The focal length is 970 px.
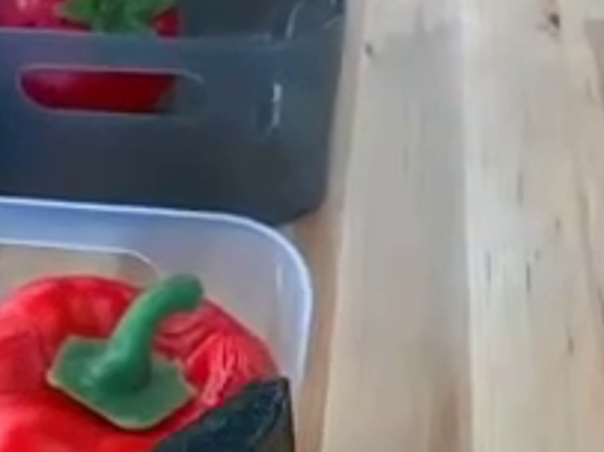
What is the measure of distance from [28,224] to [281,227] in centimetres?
12.3

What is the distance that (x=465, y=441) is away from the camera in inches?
10.86

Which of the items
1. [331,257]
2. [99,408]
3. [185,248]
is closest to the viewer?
[99,408]

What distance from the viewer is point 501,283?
1.050 ft

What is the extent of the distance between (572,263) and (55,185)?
18.0 centimetres

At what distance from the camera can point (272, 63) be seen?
29.7 cm

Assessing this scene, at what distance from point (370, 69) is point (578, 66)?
0.090m

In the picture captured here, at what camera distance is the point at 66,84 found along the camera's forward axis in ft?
1.004

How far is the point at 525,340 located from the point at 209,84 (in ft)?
0.417

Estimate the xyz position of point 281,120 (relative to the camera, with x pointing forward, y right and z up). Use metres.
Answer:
(0.313, -0.006, 0.034)

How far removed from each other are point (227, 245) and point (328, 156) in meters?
0.119

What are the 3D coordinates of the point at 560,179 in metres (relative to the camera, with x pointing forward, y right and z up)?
(0.357, 0.098, 0.017)

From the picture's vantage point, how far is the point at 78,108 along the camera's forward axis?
1.023 ft

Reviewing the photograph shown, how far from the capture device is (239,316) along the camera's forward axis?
0.755 feet

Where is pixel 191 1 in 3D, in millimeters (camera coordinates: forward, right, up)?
(437, -47, 99)

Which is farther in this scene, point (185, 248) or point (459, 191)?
point (459, 191)

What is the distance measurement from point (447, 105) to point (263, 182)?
9.9cm

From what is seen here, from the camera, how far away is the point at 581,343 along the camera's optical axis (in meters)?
0.301

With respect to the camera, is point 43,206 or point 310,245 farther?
point 310,245

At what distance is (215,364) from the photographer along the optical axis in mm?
204

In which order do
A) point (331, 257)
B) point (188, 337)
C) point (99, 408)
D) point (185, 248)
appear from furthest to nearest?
point (331, 257), point (185, 248), point (188, 337), point (99, 408)

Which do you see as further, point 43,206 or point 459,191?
point 459,191

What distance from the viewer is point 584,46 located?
42.0cm
